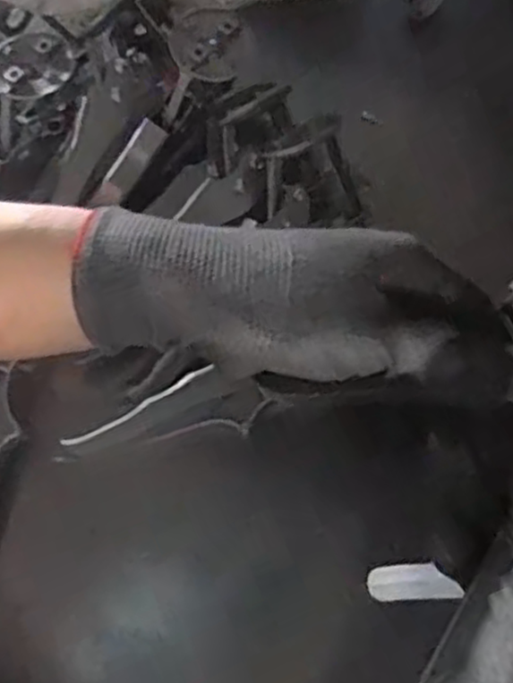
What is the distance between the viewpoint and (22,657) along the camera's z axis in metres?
0.339

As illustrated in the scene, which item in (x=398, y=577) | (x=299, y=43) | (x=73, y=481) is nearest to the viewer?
(x=398, y=577)

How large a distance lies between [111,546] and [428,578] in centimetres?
15.1

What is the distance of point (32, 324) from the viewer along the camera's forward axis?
0.246 meters

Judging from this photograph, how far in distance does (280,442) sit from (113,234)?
0.581 ft

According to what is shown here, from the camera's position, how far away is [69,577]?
0.353 m

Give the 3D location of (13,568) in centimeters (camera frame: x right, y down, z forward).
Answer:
(-11.5, 10.7, 34.5)

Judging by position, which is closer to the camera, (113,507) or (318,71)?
(113,507)

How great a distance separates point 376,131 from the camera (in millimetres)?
414

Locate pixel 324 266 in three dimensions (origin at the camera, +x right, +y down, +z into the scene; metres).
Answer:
(0.022, -0.025, 0.238)

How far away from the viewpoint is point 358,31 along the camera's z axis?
0.421 meters

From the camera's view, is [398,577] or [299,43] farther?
[299,43]

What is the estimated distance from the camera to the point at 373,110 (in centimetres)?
41.6

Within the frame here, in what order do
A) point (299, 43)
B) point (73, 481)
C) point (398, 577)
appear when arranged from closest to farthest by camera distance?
point (398, 577), point (73, 481), point (299, 43)

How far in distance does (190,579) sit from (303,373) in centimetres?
16.6

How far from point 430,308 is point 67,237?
0.408 feet

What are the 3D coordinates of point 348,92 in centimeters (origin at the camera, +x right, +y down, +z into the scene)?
(5.4, -14.7, 41.4)

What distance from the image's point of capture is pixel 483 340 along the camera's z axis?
25.8 cm

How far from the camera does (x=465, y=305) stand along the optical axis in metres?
0.258

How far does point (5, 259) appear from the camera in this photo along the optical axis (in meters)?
0.233

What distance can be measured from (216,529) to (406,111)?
25.9cm

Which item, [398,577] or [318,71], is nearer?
[398,577]

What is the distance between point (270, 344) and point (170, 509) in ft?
0.545
